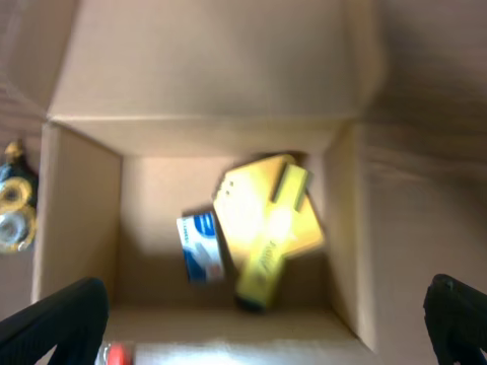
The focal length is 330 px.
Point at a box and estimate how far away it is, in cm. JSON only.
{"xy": [177, 86], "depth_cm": 21.1}
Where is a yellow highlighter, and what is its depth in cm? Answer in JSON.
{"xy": [262, 270], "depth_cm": 25.3}
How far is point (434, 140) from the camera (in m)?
0.30
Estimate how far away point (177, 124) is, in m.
0.21
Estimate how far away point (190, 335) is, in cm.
20.5
